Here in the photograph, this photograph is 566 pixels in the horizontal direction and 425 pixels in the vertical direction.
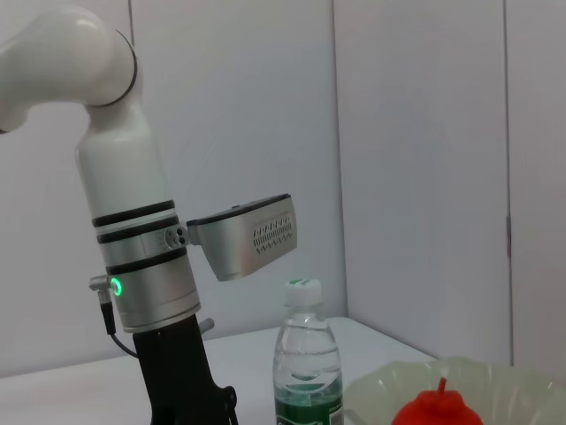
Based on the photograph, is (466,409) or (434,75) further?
(434,75)

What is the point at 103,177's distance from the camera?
15.57 inches

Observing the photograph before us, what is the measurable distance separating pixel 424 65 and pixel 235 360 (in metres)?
0.49

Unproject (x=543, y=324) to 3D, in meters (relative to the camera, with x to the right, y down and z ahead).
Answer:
(0.272, 0.119, 0.579)

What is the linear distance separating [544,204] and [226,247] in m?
0.36

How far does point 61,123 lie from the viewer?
2.579ft

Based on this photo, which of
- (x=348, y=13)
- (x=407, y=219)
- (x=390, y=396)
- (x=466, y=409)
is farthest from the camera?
(x=348, y=13)

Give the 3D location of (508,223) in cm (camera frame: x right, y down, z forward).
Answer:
(24.8, 1.1, 61.2)

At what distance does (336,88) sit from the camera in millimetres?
963

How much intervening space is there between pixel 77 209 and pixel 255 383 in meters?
0.37

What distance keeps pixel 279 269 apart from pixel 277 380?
0.49 metres

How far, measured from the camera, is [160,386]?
40.8 cm

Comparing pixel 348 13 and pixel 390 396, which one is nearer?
pixel 390 396

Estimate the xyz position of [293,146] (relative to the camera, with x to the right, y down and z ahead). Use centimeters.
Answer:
(0.7, -11.8, 93.8)

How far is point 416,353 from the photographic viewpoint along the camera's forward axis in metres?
0.78

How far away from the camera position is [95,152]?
39.6cm

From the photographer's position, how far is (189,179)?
0.87 m

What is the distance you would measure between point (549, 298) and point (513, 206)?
0.347 ft

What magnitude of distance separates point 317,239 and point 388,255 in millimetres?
163

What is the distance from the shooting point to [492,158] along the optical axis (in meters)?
0.63

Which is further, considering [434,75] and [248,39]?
[248,39]

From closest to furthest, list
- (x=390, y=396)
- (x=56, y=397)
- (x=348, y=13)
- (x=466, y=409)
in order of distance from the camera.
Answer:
(x=466, y=409) → (x=390, y=396) → (x=56, y=397) → (x=348, y=13)

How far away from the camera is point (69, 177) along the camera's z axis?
0.80 m
